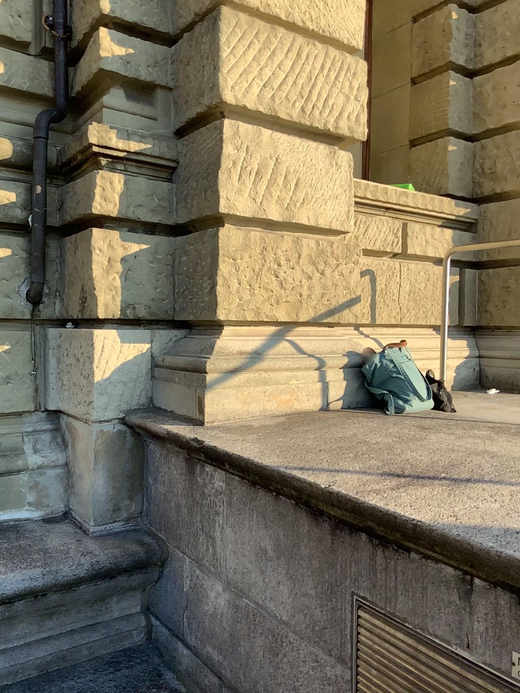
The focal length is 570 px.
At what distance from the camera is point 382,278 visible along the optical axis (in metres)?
3.95

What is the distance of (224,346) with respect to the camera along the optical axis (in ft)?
8.86

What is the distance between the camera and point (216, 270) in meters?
2.71

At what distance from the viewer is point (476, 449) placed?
201cm

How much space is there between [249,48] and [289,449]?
193 cm

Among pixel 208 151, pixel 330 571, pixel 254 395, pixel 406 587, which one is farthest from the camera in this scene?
pixel 208 151

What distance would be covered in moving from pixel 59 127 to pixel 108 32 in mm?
575

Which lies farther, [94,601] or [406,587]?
[94,601]

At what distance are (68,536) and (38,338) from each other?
1041 millimetres

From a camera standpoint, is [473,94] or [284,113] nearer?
[284,113]

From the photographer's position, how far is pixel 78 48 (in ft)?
10.3

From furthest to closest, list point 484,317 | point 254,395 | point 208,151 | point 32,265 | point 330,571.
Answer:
1. point 484,317
2. point 32,265
3. point 208,151
4. point 254,395
5. point 330,571

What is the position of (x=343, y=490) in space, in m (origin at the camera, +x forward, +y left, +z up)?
(1.63, -0.24, -0.43)

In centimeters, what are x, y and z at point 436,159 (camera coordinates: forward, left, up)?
(457, -141, 143)

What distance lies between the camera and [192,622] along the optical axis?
2627 millimetres

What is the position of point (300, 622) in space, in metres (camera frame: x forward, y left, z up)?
(1.95, -0.14, -0.97)

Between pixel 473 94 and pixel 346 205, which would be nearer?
pixel 346 205

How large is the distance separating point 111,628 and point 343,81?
10.0 ft

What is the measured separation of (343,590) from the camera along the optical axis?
69.7 inches

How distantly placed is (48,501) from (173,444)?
3.15 ft

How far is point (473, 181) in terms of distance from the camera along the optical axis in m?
4.54

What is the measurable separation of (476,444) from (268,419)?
0.91m

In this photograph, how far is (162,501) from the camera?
112 inches
